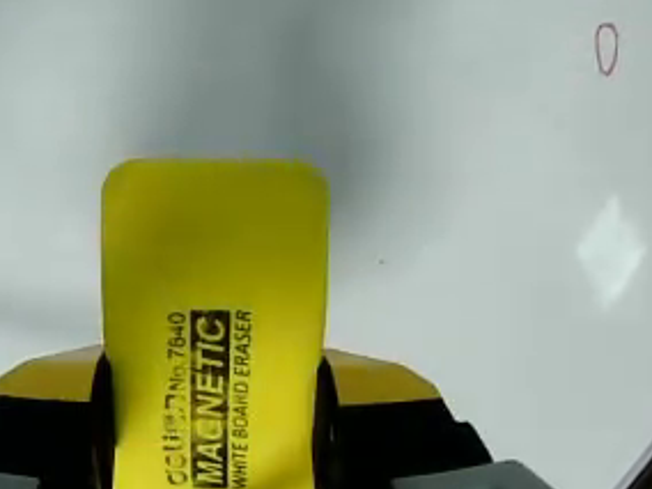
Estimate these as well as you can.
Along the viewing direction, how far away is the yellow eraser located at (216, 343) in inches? 3.6in
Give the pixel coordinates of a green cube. green cube not visible
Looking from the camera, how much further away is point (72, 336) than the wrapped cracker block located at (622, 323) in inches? can't see any wrapped cracker block
